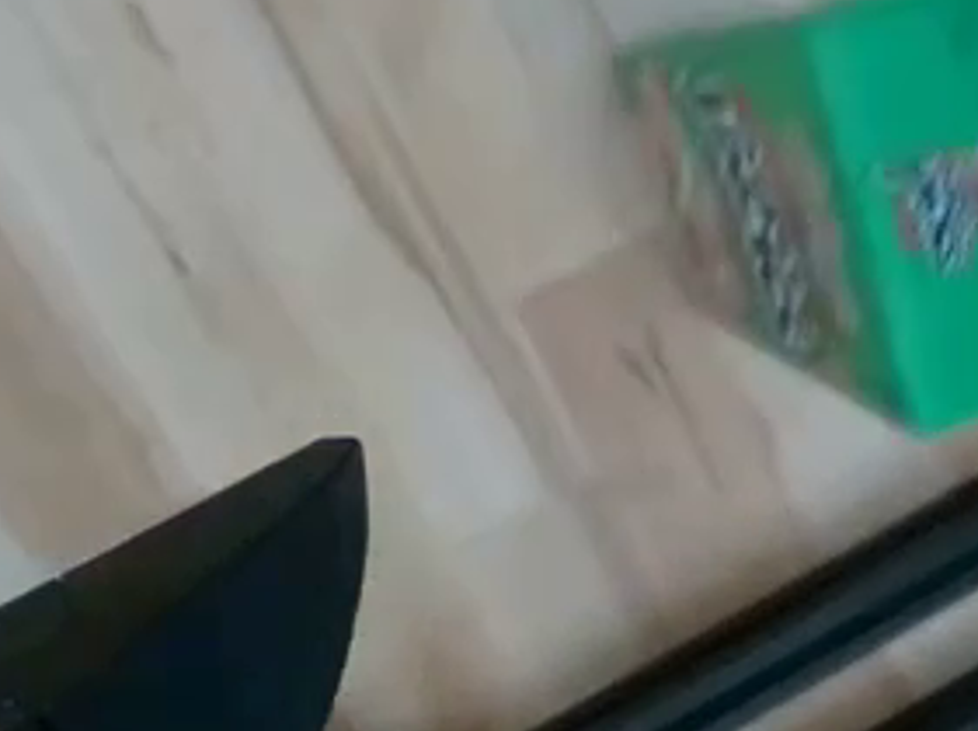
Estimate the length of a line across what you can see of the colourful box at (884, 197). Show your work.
Real size: about 7.0 cm
Edges: (831, 3), (947, 426)
Apparent size = sqrt((947 - 831)^2 + (426 - 3)^2) = 439 px
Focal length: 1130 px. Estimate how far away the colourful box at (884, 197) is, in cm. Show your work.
Depth = focal length * real size / apparent size = 1130 * 7.0 / 439 = 18.0 cm
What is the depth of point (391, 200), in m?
0.28
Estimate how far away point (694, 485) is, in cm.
30.8
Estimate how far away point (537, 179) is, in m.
0.28
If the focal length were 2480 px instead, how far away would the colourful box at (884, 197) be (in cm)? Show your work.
Depth = focal length * real size / apparent size = 2480 * 7.0 / 439 = 39.5 cm
